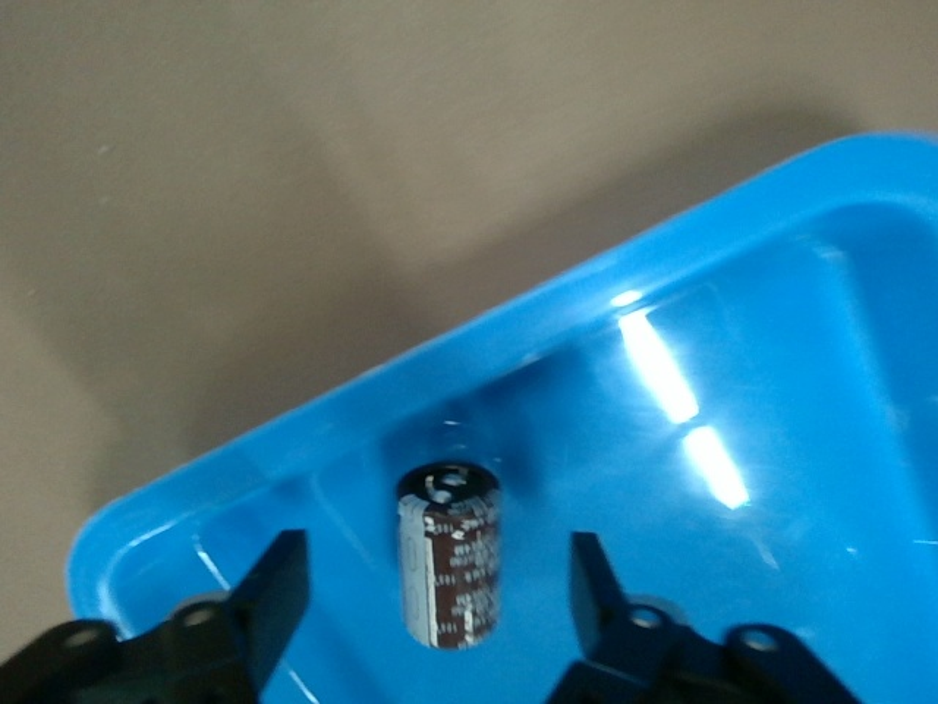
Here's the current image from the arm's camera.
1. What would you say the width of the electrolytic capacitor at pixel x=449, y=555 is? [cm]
3.0 centimetres
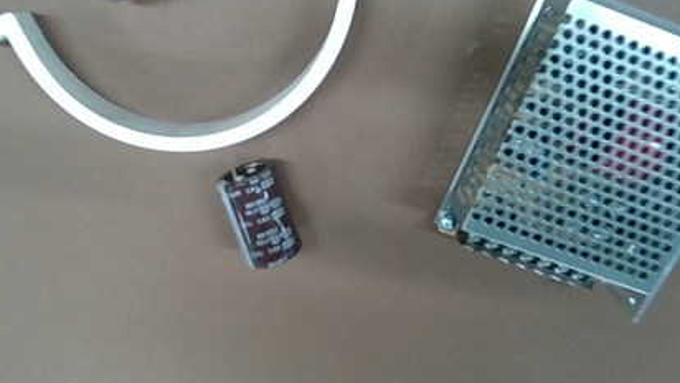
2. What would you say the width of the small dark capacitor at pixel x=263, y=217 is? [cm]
2.8 centimetres
